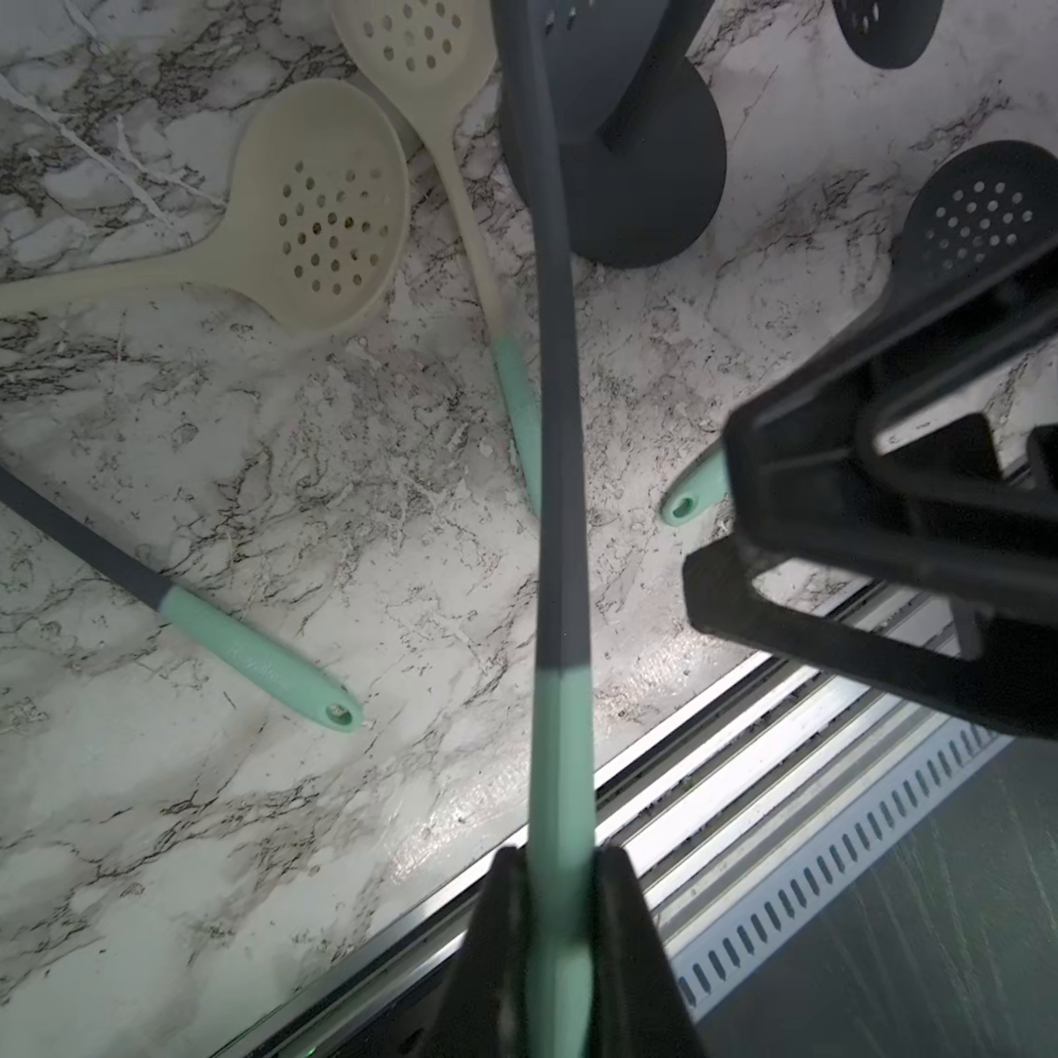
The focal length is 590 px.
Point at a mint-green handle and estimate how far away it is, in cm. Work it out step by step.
Position in the image: (263, 659)
Edges: (165, 596), (359, 725)
Size in pixels = sqrt((359 - 165)^2 + (725 - 596)^2) = 233 px
Physical size: about 10.6 cm
Distance = focal length * physical size / size in pixels = 590 * 10.6 / 233 = 26.8 cm
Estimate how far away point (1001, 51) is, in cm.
41.7
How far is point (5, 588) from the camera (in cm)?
26.7
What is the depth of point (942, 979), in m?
0.39
